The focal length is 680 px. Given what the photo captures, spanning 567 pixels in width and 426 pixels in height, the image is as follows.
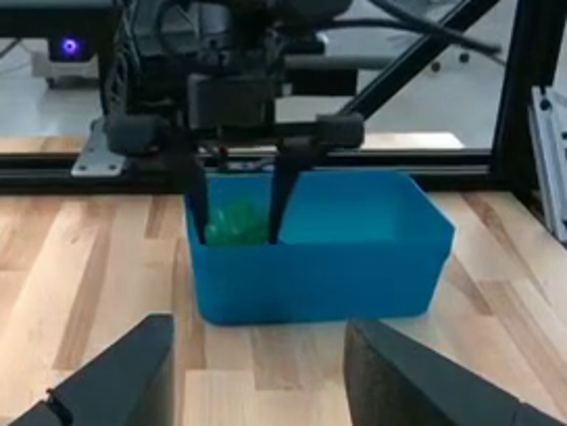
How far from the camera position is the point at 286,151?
1.633ft

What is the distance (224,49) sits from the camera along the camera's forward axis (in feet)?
1.491

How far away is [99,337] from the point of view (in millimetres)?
545

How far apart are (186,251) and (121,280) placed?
3.23 inches

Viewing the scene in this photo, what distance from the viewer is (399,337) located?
0.321 feet

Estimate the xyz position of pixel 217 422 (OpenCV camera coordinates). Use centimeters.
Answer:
(-4.6, 14.5, 46.3)

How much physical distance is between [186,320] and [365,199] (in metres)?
0.219

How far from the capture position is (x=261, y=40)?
17.75 inches

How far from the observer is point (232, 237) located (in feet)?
1.789

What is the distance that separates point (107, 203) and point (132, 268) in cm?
16.3

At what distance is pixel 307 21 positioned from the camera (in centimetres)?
42.5

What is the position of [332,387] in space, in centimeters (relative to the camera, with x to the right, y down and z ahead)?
(3.5, 13.1, 51.3)

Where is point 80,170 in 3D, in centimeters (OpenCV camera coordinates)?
(-25.1, -5.3, 80.8)

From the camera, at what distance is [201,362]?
1.711 ft

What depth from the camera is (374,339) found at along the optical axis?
0.097 m
